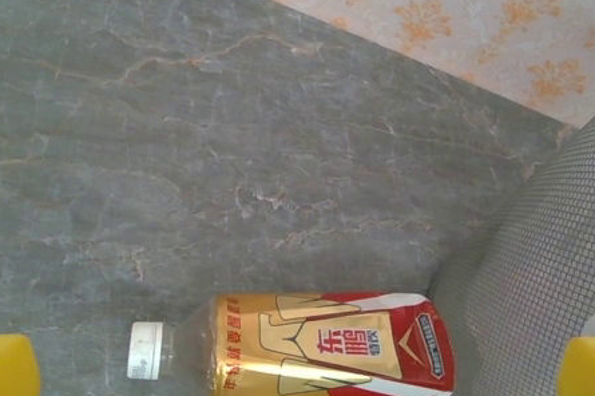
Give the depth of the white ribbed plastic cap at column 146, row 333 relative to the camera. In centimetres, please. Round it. 28 cm
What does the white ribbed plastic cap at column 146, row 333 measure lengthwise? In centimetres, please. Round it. 3 cm
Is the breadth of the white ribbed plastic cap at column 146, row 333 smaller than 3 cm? yes
